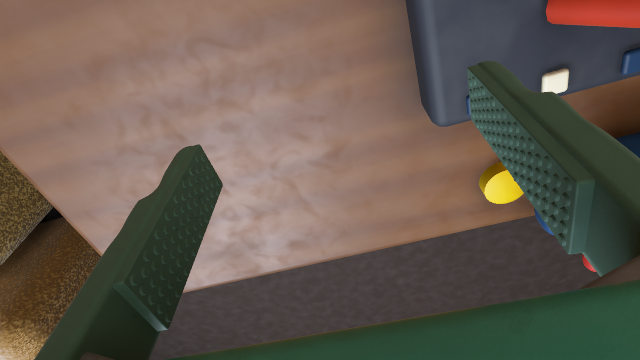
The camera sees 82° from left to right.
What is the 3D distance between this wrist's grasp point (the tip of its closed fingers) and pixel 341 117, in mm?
203

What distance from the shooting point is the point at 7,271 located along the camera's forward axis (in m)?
1.16

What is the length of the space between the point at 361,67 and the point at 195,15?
0.14m

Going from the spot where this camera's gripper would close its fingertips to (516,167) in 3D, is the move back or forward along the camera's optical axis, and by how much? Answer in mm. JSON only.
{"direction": "back", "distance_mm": 42}

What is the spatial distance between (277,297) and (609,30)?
166.9cm

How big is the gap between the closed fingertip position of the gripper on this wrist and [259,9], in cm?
19.1

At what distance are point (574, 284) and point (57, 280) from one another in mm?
2083

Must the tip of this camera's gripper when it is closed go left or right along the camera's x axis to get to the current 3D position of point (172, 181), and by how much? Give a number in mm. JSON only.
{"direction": "left", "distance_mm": 56}

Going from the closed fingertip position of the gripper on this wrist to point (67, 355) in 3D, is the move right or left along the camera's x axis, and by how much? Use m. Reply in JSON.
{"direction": "left", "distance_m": 0.058}

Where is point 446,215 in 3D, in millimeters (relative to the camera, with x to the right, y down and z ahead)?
(144, 40, 417)

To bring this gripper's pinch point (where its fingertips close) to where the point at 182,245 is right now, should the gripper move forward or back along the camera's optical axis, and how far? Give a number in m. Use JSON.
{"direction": "back", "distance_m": 0.026}

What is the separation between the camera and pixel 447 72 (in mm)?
269

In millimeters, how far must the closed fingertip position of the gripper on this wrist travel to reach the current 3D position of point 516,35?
190

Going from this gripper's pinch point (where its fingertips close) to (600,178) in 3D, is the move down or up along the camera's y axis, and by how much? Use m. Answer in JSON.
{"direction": "down", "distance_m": 0.018}

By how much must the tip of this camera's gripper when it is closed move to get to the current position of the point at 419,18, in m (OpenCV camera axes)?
(0.064, -0.092, 0.107)

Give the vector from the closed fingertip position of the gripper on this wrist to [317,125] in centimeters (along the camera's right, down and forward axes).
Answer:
(-0.7, -3.3, 20.3)

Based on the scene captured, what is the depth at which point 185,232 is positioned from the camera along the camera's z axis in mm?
124

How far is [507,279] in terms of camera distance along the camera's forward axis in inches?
66.20

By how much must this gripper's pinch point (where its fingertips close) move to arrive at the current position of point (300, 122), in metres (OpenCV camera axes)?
(-0.023, -0.035, 0.201)

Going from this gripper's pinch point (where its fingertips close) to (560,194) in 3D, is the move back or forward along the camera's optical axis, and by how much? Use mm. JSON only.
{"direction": "back", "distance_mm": 64}
